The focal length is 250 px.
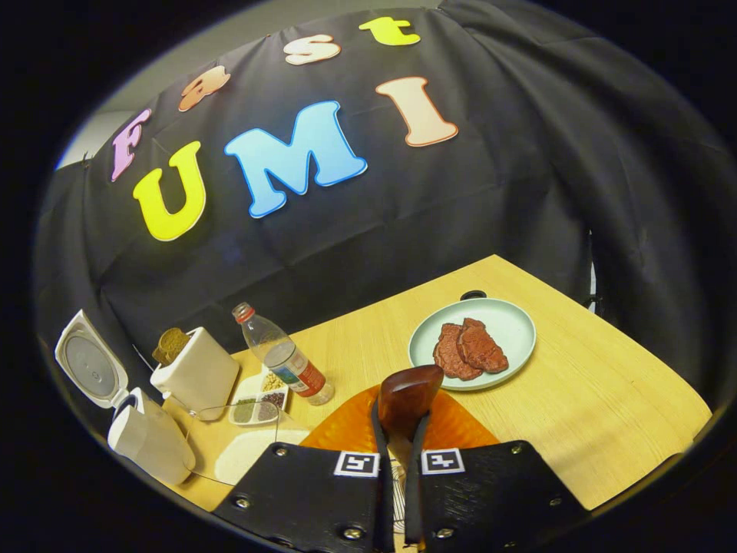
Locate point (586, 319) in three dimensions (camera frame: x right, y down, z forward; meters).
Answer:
(0.340, 0.077, 0.270)

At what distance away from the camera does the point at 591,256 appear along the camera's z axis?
545 millimetres

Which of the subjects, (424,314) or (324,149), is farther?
(324,149)

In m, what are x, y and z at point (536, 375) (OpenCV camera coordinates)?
(0.215, 0.149, 0.244)

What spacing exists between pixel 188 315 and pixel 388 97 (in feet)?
3.203

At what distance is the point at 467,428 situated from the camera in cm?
8.4

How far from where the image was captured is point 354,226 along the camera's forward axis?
62.9cm

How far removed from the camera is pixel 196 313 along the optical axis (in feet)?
2.194

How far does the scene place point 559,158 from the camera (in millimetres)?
461

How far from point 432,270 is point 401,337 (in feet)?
0.946

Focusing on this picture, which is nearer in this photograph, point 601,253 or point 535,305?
point 535,305

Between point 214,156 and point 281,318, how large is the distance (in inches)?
23.49

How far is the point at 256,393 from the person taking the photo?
1.424 feet

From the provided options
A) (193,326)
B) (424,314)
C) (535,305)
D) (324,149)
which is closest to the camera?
(535,305)

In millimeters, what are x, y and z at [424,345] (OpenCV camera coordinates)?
(92, 130, 388)

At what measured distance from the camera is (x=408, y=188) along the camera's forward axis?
0.600m

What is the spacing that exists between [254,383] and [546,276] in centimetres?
86.7

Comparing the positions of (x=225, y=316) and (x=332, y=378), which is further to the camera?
(x=225, y=316)

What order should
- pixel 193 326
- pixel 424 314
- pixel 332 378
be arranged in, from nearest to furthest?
pixel 332 378
pixel 424 314
pixel 193 326

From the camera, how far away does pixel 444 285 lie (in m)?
0.561

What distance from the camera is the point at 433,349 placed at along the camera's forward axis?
372 millimetres

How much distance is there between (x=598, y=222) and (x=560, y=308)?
39.0cm

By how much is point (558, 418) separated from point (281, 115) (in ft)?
3.005
